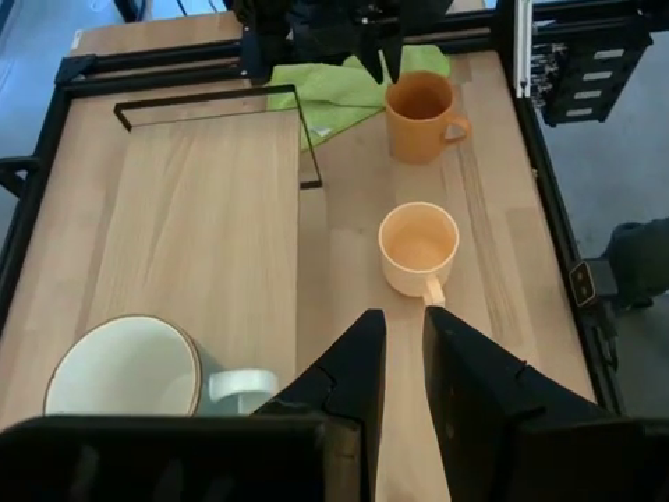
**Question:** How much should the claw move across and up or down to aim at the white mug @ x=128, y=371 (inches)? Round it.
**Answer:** left: 6 inches / down: 5 inches

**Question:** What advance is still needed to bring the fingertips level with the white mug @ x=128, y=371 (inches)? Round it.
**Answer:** 6 inches

